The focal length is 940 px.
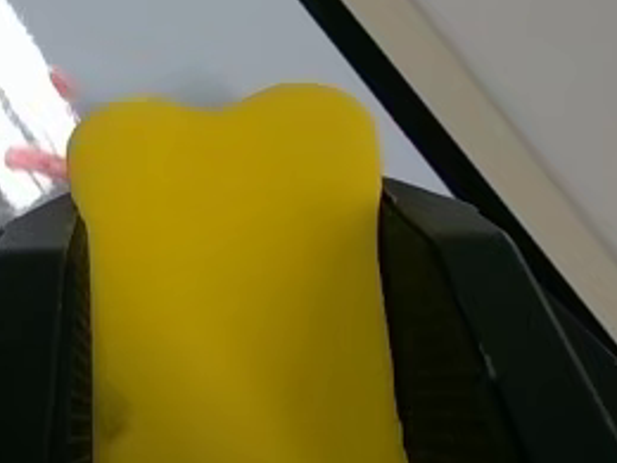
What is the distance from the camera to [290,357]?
87 millimetres

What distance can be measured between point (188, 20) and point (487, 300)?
0.061 metres

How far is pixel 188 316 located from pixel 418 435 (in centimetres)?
2.2

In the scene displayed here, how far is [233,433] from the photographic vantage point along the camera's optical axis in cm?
8.4

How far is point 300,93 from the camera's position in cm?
9.9

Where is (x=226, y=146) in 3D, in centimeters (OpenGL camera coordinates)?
(-0.8, 0.9, -9.4)

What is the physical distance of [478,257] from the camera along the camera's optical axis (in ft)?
0.263

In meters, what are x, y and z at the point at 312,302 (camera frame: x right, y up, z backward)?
(0.000, -0.006, -0.089)

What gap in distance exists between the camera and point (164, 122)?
9.5cm

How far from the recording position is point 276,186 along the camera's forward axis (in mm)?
93

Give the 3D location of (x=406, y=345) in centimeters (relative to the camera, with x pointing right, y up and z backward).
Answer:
(0.8, -1.0, -8.5)

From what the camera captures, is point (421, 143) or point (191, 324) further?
point (421, 143)

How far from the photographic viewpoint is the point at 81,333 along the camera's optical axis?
0.255ft

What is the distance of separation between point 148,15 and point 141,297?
0.046m

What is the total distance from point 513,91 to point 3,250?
0.076 m

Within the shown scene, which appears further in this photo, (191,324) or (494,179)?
(494,179)

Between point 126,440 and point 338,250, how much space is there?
0.026m

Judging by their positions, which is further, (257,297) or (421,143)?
(421,143)

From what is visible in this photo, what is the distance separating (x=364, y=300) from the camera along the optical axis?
3.53 inches

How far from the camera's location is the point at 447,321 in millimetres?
76
